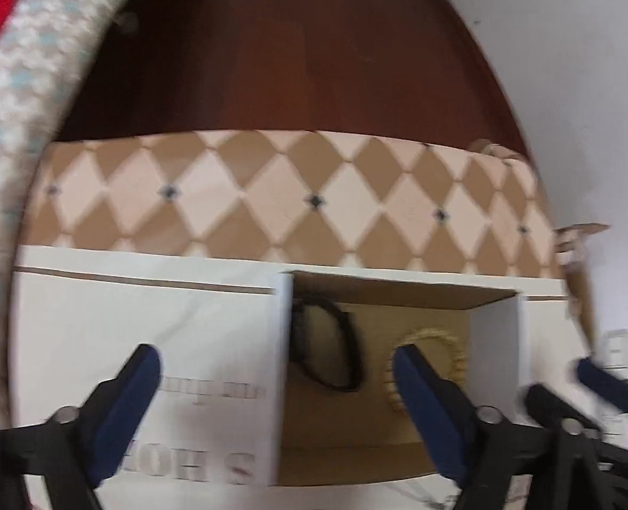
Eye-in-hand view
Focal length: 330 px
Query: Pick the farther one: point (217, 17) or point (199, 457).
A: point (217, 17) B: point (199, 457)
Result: A
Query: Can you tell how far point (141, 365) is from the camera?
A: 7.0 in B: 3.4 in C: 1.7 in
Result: B
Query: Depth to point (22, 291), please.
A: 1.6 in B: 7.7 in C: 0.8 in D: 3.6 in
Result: B
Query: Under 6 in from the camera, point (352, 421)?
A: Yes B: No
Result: B
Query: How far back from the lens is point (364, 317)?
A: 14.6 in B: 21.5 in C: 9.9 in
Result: C
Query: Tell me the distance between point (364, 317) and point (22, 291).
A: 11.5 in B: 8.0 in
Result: A
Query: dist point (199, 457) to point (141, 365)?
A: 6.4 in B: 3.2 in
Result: A
